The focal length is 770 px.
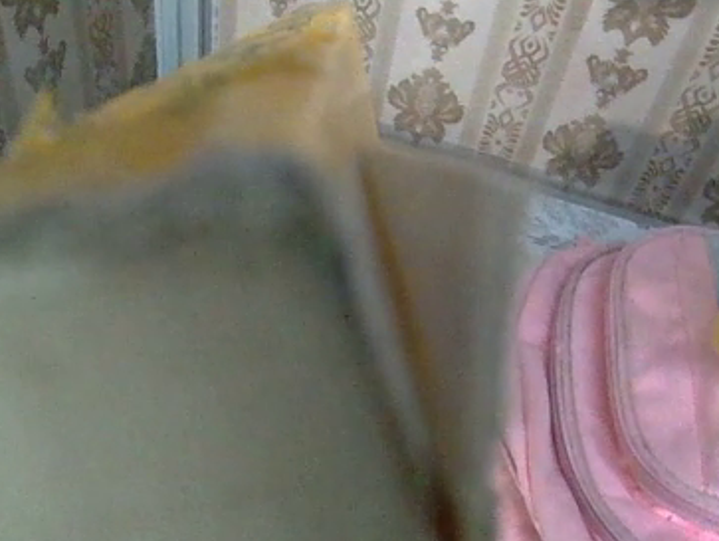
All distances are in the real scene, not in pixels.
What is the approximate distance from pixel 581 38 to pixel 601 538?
418mm

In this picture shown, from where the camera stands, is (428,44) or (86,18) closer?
(86,18)

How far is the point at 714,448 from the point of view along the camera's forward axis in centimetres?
33.9

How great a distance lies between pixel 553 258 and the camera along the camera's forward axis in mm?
500

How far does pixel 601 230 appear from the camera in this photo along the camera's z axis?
25.21 inches

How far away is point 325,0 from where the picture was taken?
0.66 m

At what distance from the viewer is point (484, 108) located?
0.68 meters

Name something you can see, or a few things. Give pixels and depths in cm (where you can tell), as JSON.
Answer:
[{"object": "book", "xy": [159, 466]}, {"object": "bag", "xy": [674, 466], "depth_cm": 33.7}]

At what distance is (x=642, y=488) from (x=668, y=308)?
0.11 metres

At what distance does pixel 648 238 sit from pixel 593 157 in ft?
0.73

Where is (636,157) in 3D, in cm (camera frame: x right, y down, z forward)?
(23.5, -9.4, 67.0)

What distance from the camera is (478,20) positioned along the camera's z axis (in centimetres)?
63.7

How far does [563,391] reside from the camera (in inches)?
15.58

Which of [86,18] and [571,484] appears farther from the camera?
[86,18]

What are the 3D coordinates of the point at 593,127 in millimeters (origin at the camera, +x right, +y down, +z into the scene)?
(196, -118, 665)

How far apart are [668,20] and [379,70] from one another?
0.761 ft

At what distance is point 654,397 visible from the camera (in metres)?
0.37
